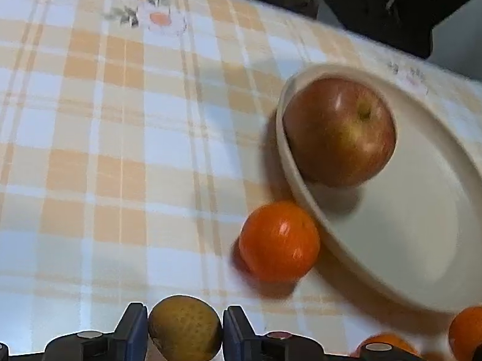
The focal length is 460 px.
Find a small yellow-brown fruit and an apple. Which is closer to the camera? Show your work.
Small yellow-brown fruit: pixel (183, 323), depth: about 14.8 cm
Apple: pixel (339, 128), depth: about 22.2 cm
Comparison: 14.8 < 22.2
Closer: small yellow-brown fruit
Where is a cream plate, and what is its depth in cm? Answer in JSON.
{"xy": [421, 230], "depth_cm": 28.4}
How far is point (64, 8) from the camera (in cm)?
28.9
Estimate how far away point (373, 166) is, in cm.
23.3
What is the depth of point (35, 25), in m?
0.269
